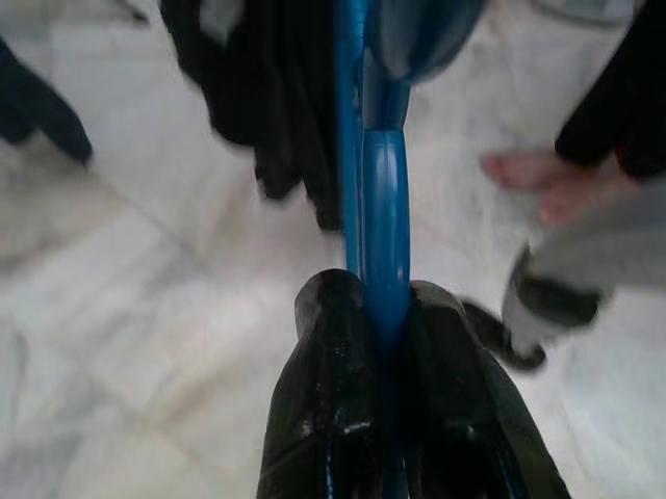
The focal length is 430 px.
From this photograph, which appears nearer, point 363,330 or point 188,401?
point 363,330

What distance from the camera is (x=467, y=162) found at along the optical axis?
897mm

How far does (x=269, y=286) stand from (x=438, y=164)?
1.420 ft

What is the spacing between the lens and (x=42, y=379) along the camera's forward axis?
732 mm

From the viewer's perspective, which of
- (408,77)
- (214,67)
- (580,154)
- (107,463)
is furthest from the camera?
(580,154)

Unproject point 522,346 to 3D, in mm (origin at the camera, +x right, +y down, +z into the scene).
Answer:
(289, 151, 661)

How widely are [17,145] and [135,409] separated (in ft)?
1.69

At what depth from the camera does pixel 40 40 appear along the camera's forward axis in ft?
3.15

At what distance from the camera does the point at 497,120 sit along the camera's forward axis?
0.93 meters

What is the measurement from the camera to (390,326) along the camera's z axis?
0.251 ft

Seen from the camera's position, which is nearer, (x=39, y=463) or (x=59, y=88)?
(x=39, y=463)

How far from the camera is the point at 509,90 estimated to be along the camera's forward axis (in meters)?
0.95

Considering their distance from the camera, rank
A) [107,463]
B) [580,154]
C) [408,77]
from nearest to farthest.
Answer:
[408,77], [107,463], [580,154]

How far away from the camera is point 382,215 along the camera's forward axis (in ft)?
0.25

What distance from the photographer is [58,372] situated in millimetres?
736

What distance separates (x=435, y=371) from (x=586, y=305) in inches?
15.25

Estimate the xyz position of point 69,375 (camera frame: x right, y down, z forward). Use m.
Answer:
(-0.466, 0.218, 0.734)

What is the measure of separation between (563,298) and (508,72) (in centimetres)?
74.8

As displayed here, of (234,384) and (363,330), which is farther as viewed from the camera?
(234,384)

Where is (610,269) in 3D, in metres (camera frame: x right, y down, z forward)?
(0.210, 0.015, 0.325)

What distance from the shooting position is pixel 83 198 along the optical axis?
847 mm

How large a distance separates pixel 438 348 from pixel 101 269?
871 mm
